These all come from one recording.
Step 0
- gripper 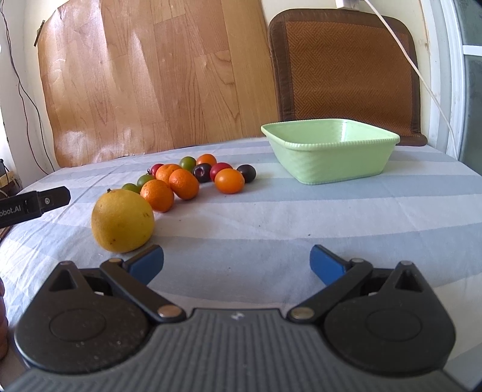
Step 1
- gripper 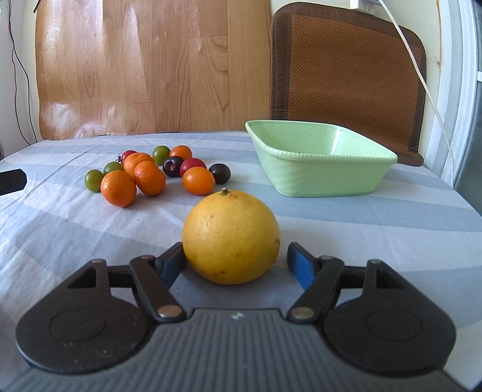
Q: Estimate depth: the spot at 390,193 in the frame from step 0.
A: Depth: 21.8 centimetres.
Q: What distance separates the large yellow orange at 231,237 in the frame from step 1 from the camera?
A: I'd estimate 10.7 centimetres.
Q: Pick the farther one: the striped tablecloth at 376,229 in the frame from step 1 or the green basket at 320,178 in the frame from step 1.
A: That would be the green basket.
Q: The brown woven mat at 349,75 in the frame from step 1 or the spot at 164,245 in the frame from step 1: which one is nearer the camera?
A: Going with the spot at 164,245 in the frame from step 1.
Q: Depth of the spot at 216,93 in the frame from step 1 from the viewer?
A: Looks like 46.5 centimetres.
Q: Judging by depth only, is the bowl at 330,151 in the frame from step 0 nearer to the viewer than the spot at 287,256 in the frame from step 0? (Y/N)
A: N
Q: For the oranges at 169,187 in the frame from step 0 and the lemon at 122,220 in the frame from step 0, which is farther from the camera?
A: The oranges sits farther back.
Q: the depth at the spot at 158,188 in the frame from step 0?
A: About 23.8 centimetres from the camera.
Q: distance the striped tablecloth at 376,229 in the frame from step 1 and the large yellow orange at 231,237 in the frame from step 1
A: I'd say 16.1 centimetres.
